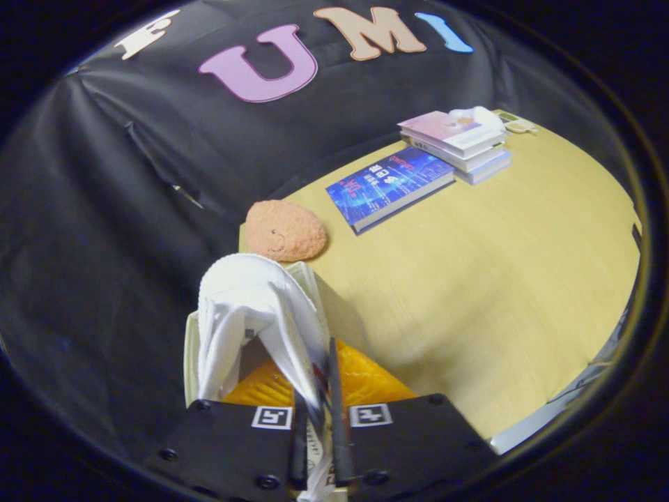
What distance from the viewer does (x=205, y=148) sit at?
0.55 m

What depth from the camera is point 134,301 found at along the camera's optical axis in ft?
1.08

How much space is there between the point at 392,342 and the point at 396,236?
0.21 m

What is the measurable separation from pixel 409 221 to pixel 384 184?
0.364ft

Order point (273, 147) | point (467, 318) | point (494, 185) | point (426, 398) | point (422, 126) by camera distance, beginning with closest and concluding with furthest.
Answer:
1. point (426, 398)
2. point (467, 318)
3. point (494, 185)
4. point (422, 126)
5. point (273, 147)

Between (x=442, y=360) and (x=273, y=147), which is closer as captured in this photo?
(x=442, y=360)

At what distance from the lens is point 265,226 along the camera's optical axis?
42.1 cm

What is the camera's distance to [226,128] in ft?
1.75

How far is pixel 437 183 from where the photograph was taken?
1.364 feet

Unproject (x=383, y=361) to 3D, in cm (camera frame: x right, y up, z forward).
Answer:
(7.1, -17.5, 27.9)

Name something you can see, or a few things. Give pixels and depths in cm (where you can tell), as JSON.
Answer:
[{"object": "blue book", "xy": [389, 187], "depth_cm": 44.4}, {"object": "wooden table", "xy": [493, 279], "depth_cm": 28.0}, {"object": "white shoe", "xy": [256, 314]}]

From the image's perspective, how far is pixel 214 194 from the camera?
653 millimetres

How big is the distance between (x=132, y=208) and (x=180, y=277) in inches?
10.33

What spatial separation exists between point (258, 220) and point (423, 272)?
1.053 ft

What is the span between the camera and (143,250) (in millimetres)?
423

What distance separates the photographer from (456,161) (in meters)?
0.40

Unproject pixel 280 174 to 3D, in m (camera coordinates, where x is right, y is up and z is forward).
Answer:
(-0.175, 0.292, 0.705)

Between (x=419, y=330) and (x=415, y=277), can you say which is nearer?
(x=419, y=330)
